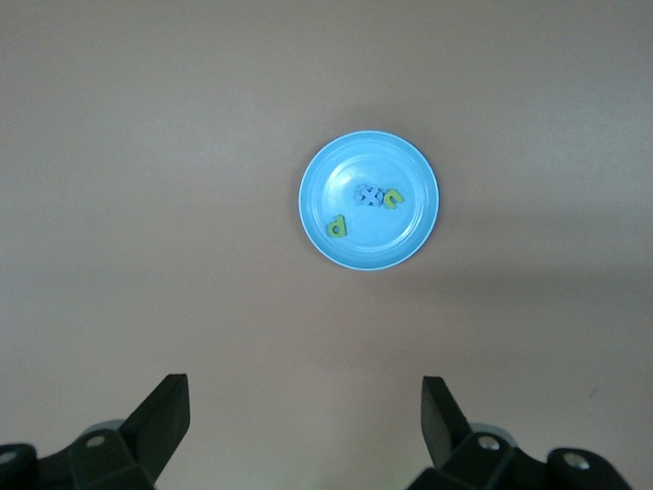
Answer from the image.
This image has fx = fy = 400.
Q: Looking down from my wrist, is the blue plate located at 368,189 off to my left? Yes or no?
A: no
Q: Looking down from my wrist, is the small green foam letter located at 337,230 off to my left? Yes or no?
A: no
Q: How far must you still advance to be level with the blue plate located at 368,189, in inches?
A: The blue plate located at 368,189 is 16.8 inches ahead.
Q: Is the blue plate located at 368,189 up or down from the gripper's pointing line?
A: Go up.
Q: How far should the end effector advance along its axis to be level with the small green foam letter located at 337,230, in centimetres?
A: Estimated 43.7 centimetres.
